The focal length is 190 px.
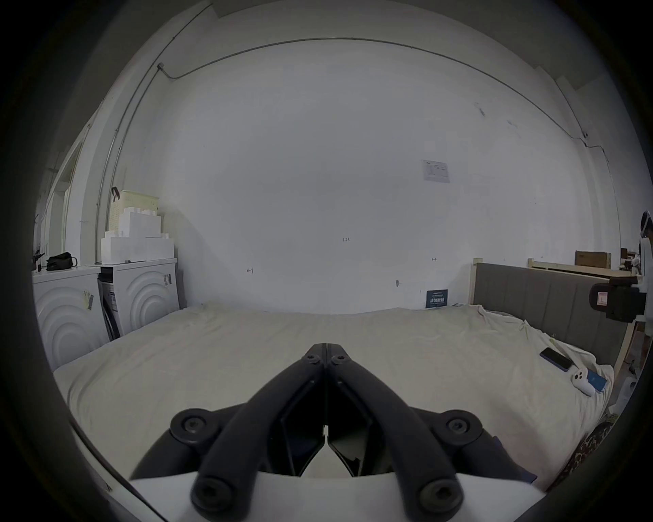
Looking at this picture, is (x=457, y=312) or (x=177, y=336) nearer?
(x=177, y=336)

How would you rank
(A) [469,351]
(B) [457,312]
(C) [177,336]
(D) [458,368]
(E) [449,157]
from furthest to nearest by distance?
(E) [449,157], (B) [457,312], (C) [177,336], (A) [469,351], (D) [458,368]

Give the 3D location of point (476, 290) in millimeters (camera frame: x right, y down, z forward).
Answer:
(1022, 198, 1055)

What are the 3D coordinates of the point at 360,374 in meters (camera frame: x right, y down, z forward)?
(0.015, 0.051, 0.076)

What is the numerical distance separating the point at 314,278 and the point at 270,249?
0.350m

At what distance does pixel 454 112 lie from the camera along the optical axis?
1.095m

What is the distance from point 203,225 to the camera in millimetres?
1235

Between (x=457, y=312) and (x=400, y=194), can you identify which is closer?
(x=457, y=312)

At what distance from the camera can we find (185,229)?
4.081 feet

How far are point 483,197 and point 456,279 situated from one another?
70.1 centimetres

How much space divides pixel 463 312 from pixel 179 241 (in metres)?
2.102

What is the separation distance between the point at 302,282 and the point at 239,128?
51.18 inches

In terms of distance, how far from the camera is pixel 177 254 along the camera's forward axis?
1.260 metres

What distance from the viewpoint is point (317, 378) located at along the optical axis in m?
0.080

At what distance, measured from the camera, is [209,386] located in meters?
0.417

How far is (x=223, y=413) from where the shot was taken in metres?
0.051

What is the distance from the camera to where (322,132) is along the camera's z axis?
1163mm

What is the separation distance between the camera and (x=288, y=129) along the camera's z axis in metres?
1.169

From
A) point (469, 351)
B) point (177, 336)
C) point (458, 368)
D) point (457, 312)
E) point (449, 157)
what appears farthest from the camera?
point (449, 157)

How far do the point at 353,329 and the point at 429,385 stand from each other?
1.635 feet

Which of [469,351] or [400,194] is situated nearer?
[469,351]

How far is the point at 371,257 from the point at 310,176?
0.660 metres

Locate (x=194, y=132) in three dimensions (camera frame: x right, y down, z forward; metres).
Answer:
(-1.190, -1.158, 1.189)
